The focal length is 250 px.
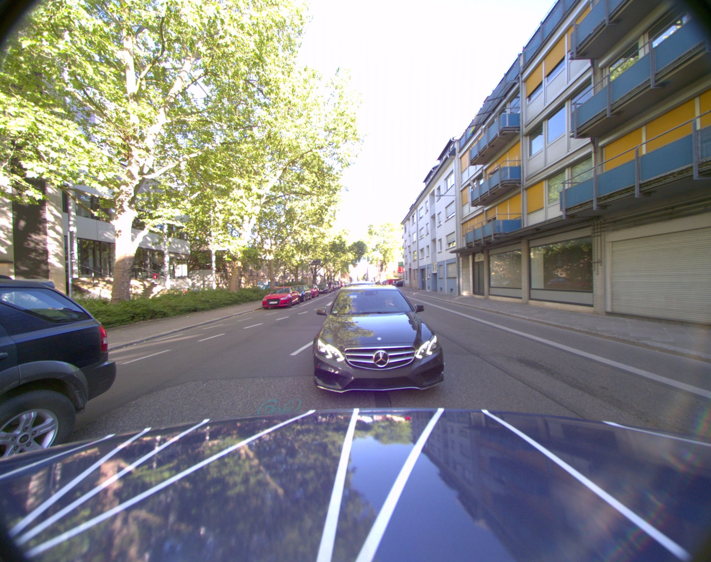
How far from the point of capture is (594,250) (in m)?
9.01

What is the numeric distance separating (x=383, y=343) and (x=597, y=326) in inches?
336

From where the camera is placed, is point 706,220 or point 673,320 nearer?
point 706,220

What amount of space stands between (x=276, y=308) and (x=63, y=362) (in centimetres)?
1521

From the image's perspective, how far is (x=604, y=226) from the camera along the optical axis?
8692 millimetres

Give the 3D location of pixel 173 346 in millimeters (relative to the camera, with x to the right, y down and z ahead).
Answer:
(-5416, 1850, 7377)

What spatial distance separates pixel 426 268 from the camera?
32.2m

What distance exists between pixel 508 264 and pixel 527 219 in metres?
4.65

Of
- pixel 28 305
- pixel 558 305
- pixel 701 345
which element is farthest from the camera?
pixel 558 305

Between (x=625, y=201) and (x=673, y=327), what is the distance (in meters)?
3.79

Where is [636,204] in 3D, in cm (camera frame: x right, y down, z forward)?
(792, -223, 707)

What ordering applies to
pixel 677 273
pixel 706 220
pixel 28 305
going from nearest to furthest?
pixel 28 305, pixel 706 220, pixel 677 273

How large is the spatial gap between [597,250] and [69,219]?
1077 inches

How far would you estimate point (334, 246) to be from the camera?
36505mm

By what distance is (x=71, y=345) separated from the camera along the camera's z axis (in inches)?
97.4

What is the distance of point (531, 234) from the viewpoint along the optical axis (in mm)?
11825

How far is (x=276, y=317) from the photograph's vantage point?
41.1 feet

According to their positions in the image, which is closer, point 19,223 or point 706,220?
point 706,220

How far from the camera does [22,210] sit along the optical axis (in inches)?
493

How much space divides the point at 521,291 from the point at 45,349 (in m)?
16.3

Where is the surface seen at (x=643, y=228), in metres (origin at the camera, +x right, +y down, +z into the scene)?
(8.78, -1.69, 7.65)

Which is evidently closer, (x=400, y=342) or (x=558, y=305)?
(x=400, y=342)

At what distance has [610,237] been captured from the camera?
867 centimetres
